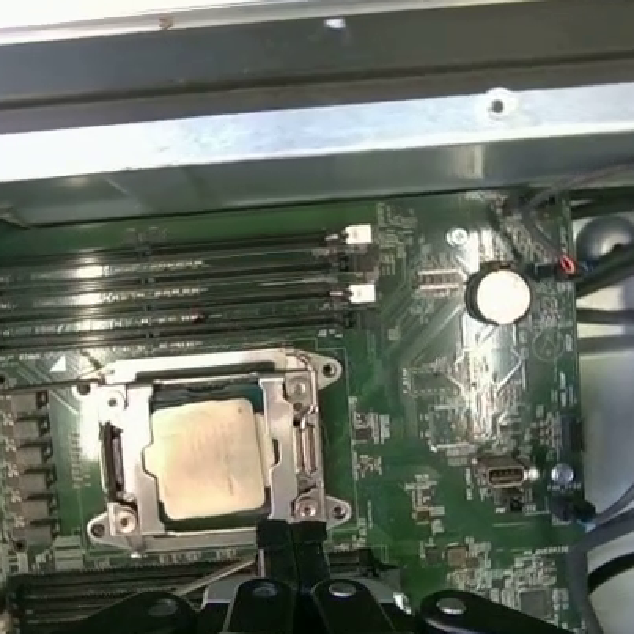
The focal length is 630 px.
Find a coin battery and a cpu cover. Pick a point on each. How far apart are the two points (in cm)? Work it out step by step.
Coin battery: pixel (499, 294), depth ≈ 23.1 cm
Cpu cover: pixel (313, 434), depth ≈ 23.5 cm
Difference in the image plane ≈ 8.6 cm
Depth difference = 23.5 - 23.1 = 0.4 cm
Distance = √(difference in the image plane² + depth difference²) = √(8.6² + 0.4²) = 8.6 cm
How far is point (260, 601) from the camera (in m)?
0.108
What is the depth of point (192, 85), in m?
0.086
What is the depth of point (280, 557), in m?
0.133
